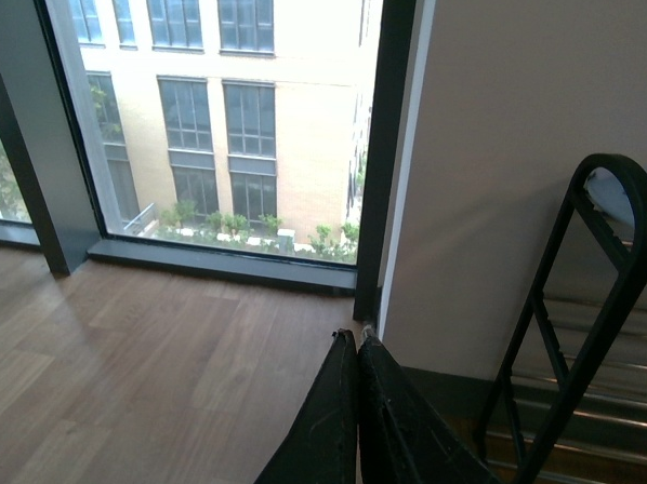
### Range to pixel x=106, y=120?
41.2 in

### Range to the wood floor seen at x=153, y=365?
34.7 in

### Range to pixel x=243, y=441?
29.3 in

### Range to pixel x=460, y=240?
24.1 in

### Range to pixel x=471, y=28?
18.6 in

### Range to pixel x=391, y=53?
26.7 in

